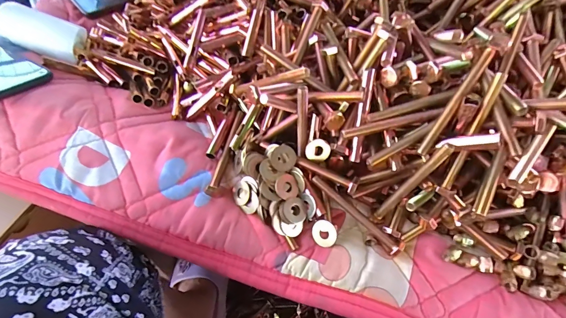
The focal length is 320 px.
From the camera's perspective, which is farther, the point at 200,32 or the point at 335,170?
the point at 200,32

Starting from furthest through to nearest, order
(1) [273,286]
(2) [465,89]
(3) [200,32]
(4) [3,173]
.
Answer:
(3) [200,32] > (4) [3,173] > (1) [273,286] > (2) [465,89]

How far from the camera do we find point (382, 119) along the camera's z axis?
277 millimetres

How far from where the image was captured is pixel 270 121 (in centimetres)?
34.2

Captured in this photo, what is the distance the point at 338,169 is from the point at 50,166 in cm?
29.5

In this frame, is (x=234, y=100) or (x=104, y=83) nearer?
(x=234, y=100)

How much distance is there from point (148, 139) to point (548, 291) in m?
0.402

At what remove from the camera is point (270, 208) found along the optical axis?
0.965ft

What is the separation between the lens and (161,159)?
0.330 meters

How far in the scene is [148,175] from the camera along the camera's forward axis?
1.068 ft

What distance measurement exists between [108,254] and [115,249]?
0.63 inches

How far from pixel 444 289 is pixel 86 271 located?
298 mm

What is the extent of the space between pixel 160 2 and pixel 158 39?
64 millimetres

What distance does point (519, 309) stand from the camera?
0.267 metres

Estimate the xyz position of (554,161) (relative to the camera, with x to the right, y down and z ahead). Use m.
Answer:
(0.232, 0.002, 0.270)

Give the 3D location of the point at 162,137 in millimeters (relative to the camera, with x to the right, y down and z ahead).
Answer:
(-130, -23, 340)

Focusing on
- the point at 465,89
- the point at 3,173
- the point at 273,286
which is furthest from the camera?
the point at 3,173

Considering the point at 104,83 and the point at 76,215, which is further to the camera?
the point at 104,83

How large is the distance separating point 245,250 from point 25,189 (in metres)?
0.237

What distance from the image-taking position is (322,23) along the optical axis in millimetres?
341

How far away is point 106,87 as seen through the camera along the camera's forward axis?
40.3 centimetres

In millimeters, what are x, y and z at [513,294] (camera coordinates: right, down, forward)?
(203, 119, 278)

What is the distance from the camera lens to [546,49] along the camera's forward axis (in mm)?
307
